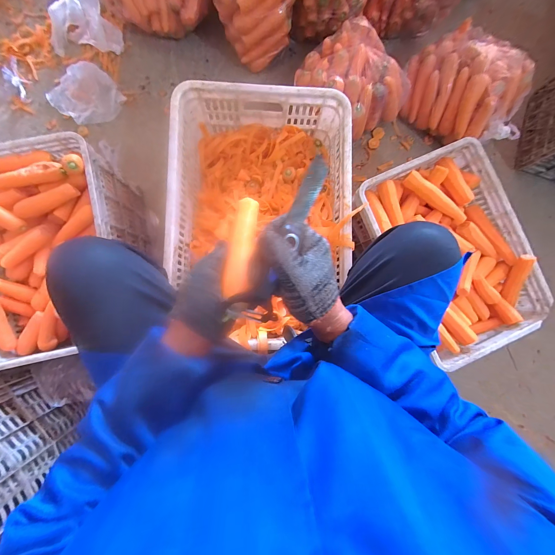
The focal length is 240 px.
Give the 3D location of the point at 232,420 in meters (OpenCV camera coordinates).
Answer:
(-0.042, 0.135, 0.232)

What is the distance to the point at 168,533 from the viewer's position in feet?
0.513

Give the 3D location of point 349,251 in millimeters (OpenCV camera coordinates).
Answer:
(163, -60, 556)

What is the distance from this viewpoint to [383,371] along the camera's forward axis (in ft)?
0.919

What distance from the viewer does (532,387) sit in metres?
0.925

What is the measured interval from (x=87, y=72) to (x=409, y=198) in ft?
3.831

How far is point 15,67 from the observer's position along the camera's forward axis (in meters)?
0.869

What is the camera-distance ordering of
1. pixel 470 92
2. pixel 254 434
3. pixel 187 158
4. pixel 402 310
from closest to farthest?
pixel 254 434
pixel 402 310
pixel 187 158
pixel 470 92

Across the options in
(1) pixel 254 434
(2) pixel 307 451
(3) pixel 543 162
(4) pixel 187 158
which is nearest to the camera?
(2) pixel 307 451

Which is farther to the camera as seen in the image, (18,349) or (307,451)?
(18,349)

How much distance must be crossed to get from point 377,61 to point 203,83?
1.791 ft

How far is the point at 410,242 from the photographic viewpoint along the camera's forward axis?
0.386 meters

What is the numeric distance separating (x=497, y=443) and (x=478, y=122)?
0.972m

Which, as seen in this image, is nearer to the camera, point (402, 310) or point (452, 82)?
point (402, 310)

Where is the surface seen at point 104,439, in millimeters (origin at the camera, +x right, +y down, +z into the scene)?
(-183, 171, 258)

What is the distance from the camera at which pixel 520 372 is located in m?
0.918

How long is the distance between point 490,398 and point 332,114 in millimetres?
1103

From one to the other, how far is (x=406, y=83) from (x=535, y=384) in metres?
1.193

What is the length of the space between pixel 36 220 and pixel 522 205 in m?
1.718

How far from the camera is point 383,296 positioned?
1.244ft

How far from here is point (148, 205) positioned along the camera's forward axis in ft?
2.775

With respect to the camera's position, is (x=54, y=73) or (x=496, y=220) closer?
(x=496, y=220)

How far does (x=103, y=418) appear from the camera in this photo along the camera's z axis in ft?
0.864
